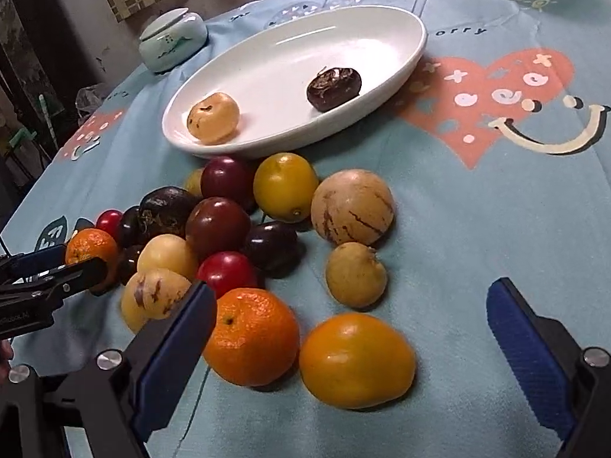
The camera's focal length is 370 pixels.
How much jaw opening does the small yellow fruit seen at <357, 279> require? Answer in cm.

~3 cm

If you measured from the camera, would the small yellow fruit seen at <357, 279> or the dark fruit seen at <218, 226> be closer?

the small yellow fruit

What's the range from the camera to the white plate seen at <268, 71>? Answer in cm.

~38 cm

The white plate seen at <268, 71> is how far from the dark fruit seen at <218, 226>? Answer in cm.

~25 cm

